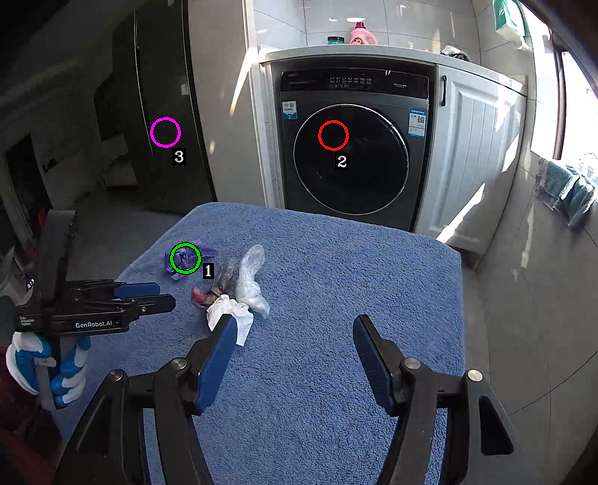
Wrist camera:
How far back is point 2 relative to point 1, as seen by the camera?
Looks like 42.9cm.
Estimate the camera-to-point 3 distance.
Roughly 107.6cm.
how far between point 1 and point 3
Around 121.4cm, point to point.
